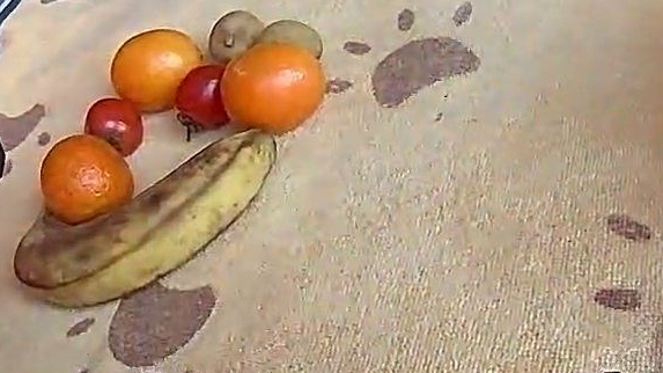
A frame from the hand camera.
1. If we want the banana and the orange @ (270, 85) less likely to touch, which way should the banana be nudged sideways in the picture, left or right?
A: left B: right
A: left
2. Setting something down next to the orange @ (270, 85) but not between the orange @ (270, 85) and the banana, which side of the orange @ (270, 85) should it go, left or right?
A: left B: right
B: right
